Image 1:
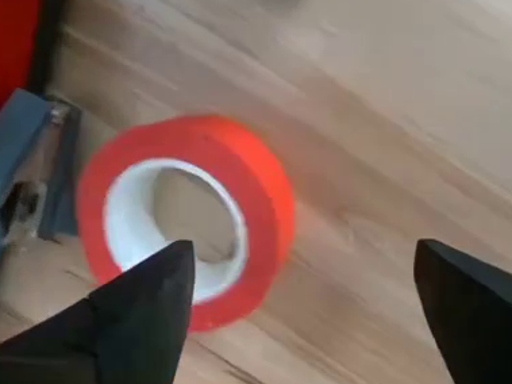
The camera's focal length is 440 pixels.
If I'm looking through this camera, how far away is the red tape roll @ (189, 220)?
approx. 0.152 meters
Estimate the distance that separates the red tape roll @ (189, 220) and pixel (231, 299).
approx. 0.033 meters
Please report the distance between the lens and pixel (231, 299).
approx. 0.135 meters
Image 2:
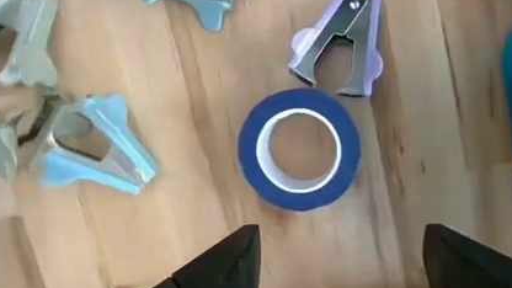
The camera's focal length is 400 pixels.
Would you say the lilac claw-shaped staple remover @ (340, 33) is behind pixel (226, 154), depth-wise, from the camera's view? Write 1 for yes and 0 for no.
0
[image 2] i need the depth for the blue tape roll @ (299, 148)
approx. 0.223 meters
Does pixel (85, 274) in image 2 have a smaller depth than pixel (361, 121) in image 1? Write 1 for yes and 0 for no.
0
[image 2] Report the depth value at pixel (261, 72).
approx. 0.223 meters
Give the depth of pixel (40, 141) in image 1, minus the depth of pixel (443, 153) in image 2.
-0.075 meters
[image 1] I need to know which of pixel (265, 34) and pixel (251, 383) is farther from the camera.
pixel (251, 383)
